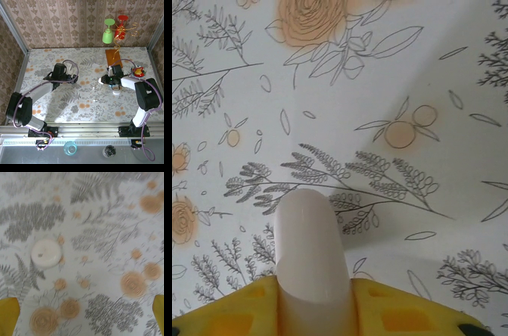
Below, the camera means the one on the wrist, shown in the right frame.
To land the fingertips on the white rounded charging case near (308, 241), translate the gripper 0.3 cm left, 1.7 cm up and 0.5 cm forward.
